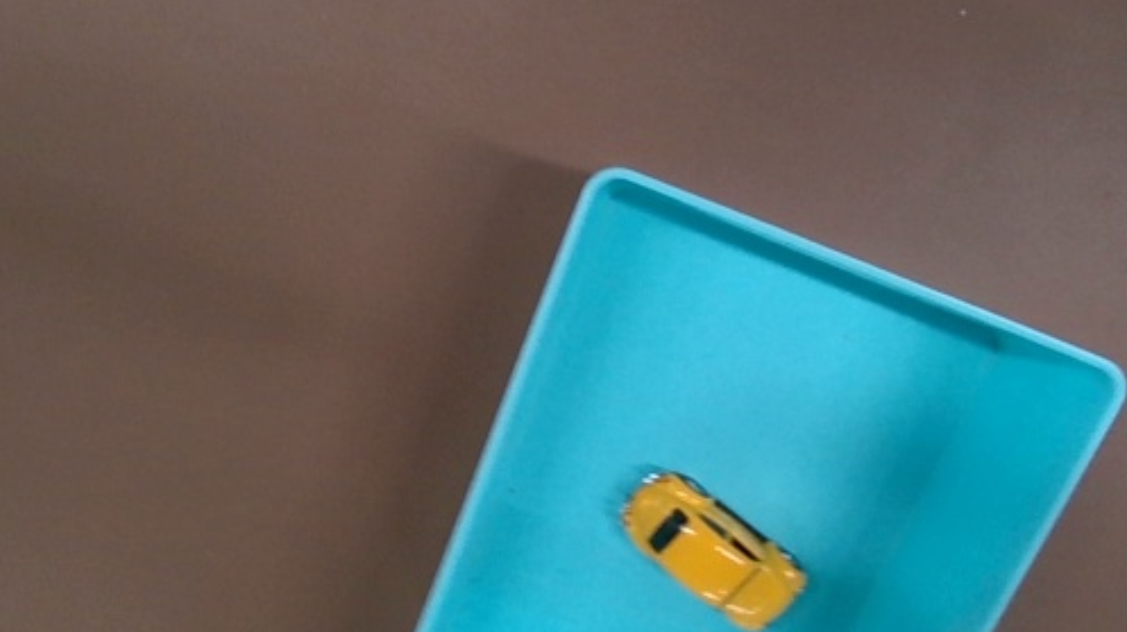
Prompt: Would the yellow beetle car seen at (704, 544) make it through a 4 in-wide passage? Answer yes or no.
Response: Yes

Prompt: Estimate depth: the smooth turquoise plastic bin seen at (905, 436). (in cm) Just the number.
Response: 46.8

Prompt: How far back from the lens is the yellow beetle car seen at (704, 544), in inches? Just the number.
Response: 18.1

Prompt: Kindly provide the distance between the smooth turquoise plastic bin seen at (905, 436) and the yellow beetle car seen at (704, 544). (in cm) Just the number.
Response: 12.3

